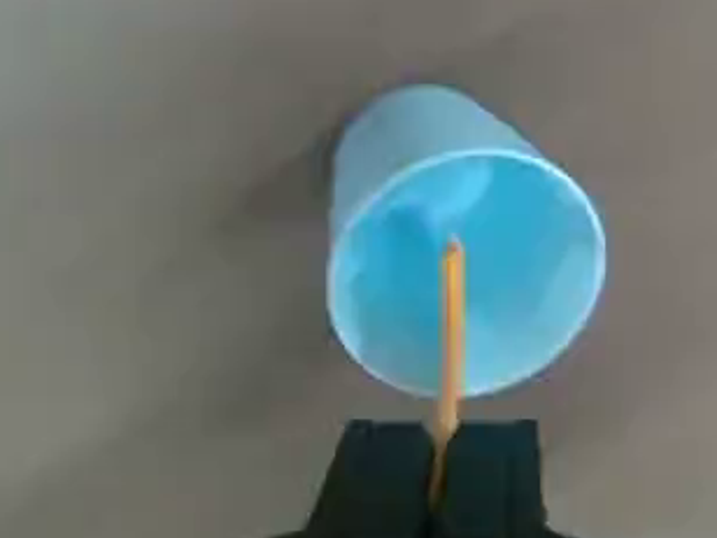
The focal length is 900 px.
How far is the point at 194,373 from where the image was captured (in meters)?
0.336

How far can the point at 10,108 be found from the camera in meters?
0.287

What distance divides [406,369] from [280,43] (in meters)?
0.112

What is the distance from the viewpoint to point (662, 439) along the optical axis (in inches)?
14.99

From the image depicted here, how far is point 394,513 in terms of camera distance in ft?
0.393

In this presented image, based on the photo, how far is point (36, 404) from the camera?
0.333m

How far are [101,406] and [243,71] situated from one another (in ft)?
0.428

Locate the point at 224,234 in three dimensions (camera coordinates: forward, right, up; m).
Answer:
(0.314, -0.044, 0.012)

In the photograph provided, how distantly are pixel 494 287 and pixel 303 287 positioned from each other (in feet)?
0.247

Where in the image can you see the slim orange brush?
(450, 331)

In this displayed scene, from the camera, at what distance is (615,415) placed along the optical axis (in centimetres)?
37.1

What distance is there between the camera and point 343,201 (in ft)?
0.816

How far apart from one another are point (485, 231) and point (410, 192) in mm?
30

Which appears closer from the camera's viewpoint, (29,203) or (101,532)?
(29,203)

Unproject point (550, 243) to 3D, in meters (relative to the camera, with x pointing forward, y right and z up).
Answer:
(0.269, 0.058, 0.008)

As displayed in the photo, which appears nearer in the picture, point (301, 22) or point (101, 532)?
point (301, 22)

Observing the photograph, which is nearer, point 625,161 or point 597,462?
point 625,161

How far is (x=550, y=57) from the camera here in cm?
30.0
